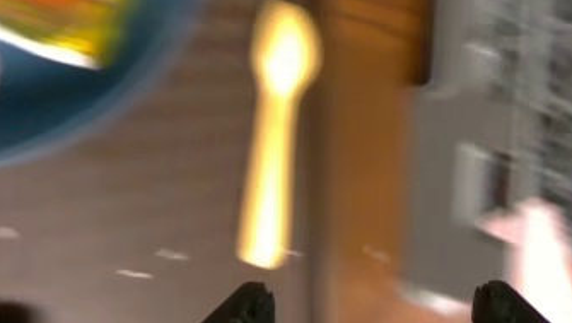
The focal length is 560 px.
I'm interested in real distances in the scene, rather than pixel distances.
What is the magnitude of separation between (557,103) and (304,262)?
0.288 meters

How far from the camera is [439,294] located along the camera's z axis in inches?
15.94

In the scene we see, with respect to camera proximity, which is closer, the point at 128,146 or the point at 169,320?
the point at 128,146

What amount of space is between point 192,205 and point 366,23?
169 mm

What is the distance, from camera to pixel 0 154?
22.4 cm

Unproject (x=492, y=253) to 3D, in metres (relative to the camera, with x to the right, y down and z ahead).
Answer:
(0.139, 0.063, 0.364)

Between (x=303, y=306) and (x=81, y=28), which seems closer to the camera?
(x=81, y=28)

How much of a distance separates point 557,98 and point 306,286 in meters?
0.293

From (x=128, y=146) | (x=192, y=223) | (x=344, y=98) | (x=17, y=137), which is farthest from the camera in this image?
(x=344, y=98)

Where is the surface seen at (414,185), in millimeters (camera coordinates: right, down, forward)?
(97, 18, 414)

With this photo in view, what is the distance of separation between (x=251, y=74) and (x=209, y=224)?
3.52 inches

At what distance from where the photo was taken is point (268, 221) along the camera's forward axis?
0.349 metres

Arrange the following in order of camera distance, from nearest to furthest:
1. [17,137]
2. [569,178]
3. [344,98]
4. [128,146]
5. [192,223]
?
[17,137]
[128,146]
[192,223]
[344,98]
[569,178]

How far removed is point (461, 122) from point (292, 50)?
0.428 ft

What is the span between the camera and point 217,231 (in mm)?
334

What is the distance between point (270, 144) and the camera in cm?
34.1

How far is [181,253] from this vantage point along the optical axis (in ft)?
1.060

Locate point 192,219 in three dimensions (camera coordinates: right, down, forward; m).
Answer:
(-0.051, 0.032, 0.324)

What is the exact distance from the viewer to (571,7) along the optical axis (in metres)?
0.460

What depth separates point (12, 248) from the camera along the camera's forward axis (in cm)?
27.6

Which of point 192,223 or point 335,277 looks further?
point 335,277

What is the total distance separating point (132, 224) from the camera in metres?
0.305
